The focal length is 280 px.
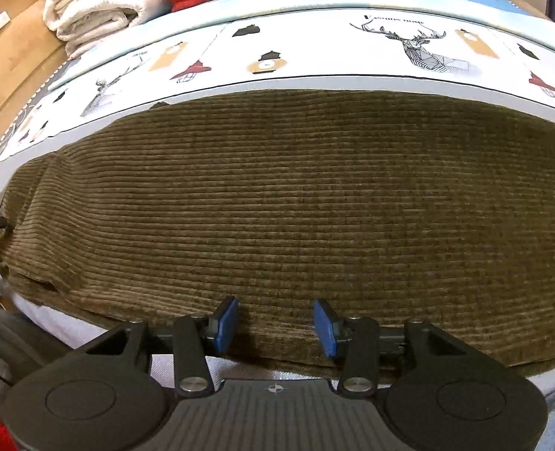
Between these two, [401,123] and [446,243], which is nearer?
[446,243]

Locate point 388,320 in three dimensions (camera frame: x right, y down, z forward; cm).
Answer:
(6.7, 5.7, 15.2)

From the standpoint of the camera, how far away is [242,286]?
18.2 centimetres

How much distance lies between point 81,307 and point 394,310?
0.251 m

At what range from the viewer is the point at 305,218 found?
7.80 inches

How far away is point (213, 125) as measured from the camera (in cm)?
25.7

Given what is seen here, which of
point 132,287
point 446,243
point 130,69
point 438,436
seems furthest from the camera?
point 130,69

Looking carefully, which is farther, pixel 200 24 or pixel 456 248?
pixel 200 24

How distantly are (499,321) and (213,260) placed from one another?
0.677ft

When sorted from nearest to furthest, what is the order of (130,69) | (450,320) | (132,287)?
(450,320) → (132,287) → (130,69)

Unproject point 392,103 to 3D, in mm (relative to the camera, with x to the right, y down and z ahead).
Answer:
(101, -109, 214)

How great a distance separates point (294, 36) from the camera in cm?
40.5

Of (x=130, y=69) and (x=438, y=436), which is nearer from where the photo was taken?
(x=438, y=436)

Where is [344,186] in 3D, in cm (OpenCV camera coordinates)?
(5.0, -3.0, 20.3)

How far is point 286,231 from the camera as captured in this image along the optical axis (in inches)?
7.74

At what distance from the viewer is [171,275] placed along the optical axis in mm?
195

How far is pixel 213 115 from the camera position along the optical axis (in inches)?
10.21

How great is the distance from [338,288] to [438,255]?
0.239ft

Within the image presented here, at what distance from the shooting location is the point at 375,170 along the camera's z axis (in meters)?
0.204

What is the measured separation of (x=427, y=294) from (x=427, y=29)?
0.515 meters

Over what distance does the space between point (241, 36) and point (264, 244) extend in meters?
0.461

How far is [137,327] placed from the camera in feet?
0.269

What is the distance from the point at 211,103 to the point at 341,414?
0.285 m
